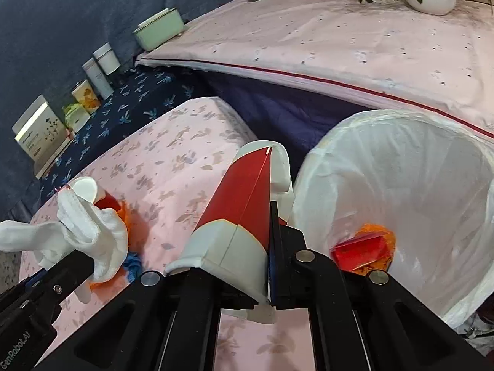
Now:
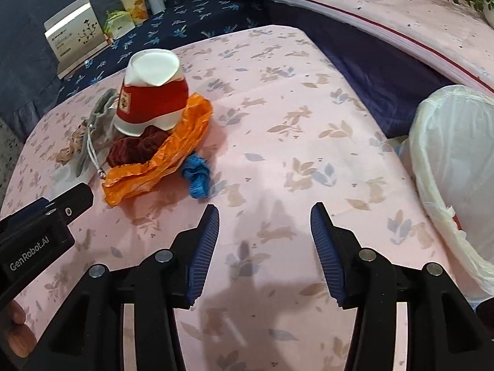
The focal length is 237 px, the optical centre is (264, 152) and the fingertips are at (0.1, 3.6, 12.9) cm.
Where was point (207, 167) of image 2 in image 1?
[137, 259]
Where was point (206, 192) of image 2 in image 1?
[138, 278]
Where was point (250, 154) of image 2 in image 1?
[165, 244]
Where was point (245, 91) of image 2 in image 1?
[162, 185]
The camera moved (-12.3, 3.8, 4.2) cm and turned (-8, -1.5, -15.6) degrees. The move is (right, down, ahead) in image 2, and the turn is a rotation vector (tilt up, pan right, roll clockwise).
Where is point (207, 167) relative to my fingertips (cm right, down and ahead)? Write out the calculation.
In image 1: (137, 259)
Lens distortion: too large to triangulate
Depth by eye ≈ 21.5 cm
Right of the camera ≈ -5.4 cm
Down from the camera ≈ 1.4 cm
From the fingertips = (right, down, depth) − fingertips = (-5.4, 1.4, 21.5) − (0.1, 3.6, 12.9) = (-5.5, -2.2, 8.6) cm
Between the fingers? no
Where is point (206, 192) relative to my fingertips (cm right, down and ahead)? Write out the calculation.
In image 1: (138, 278)
Lens distortion: too large to triangulate
Depth by eye ≈ 20.2 cm
Right of the camera ≈ -5.2 cm
Down from the camera ≈ 3.5 cm
From the fingertips = (right, down, depth) − fingertips = (-5.2, 3.5, 20.2) − (0.1, 3.6, 12.9) = (-5.3, -0.1, 7.3) cm
Between the fingers? no
